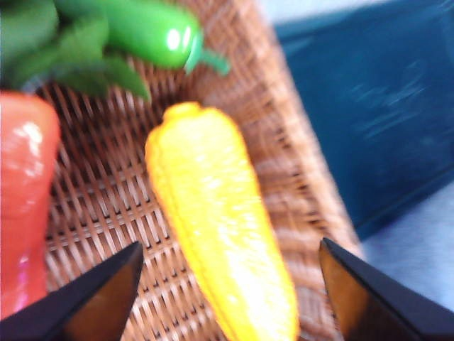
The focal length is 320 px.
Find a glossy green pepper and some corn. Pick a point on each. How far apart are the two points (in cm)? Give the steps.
Glossy green pepper: pixel (145, 28), depth ≈ 15.2 cm
Corn: pixel (219, 242), depth ≈ 14.5 cm
Offset across the image ≈ 10.5 cm
Depth offset = 15.2 - 14.5 = 0.7 cm
Distance = sqrt(offset across the image^2 + depth offset^2) = sqrt(10.5^2 + 0.7^2) = 10.5 cm
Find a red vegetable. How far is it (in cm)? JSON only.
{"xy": [21, 199], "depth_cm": 12.8}
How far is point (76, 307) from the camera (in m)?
0.080
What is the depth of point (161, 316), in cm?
17.6
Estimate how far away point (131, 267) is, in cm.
11.0
